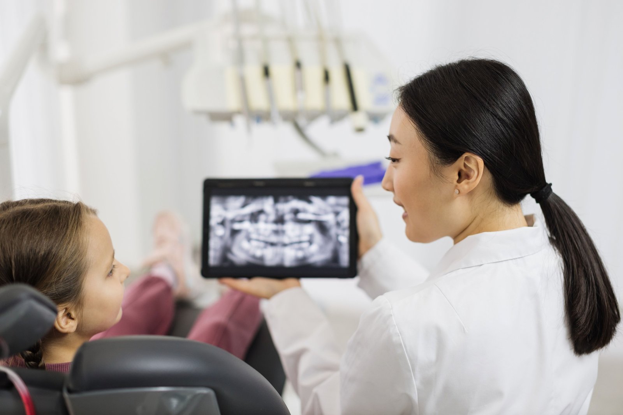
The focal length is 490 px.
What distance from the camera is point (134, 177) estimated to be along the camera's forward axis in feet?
8.58

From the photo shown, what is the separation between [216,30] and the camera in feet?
4.19

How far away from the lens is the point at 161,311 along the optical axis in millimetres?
1670

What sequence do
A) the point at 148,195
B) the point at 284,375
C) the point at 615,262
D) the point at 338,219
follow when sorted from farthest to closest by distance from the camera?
the point at 148,195
the point at 615,262
the point at 284,375
the point at 338,219

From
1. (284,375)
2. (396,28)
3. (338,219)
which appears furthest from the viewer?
(396,28)

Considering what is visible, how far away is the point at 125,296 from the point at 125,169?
1.10 meters

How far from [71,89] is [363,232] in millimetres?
2005

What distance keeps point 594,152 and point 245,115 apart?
134 cm

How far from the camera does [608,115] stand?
1.78 metres

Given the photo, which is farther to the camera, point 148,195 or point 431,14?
point 148,195

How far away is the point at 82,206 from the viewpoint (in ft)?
2.71

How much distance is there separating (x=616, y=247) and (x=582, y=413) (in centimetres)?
115

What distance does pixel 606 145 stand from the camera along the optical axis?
180cm

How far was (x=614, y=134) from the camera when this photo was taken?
70.1 inches

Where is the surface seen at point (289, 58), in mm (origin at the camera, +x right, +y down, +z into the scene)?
(-59, -394, 1296)

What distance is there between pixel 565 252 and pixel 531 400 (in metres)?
0.24

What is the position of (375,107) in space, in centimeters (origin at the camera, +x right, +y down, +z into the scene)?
(17, -26, 128)

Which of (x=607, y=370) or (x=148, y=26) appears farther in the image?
(x=148, y=26)

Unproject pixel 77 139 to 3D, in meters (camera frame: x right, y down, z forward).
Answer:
(-1.22, -0.36, 2.57)

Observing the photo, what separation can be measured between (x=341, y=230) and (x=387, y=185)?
0.25 metres

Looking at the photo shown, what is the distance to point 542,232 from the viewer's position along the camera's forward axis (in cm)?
81

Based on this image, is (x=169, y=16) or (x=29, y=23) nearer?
(x=29, y=23)

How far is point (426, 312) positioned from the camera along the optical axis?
0.71m
